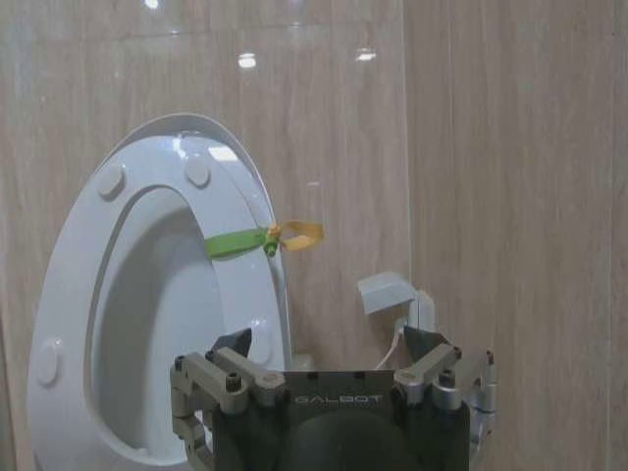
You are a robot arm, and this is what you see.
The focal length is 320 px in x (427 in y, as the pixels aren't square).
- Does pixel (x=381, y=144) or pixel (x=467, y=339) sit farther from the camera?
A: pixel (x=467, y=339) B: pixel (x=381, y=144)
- B
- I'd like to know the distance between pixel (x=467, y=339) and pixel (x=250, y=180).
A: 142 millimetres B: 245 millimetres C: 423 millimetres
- C
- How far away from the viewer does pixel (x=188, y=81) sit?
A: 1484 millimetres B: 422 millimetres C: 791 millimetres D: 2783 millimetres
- C
